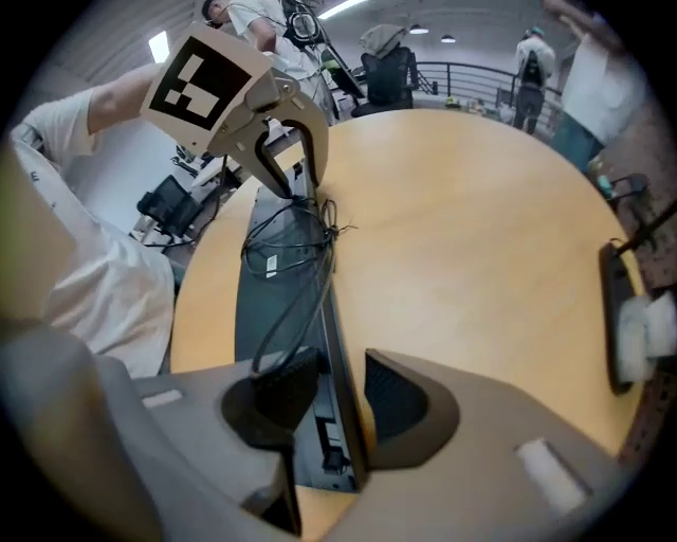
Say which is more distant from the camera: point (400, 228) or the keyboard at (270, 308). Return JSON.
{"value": "point (400, 228)"}
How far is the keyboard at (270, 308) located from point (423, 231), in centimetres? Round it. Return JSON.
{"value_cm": 18}
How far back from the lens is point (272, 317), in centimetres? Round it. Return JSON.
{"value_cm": 13}
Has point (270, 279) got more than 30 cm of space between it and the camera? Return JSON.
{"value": false}
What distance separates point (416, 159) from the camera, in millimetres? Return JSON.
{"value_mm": 225}
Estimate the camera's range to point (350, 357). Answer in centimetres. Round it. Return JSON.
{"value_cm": 13}
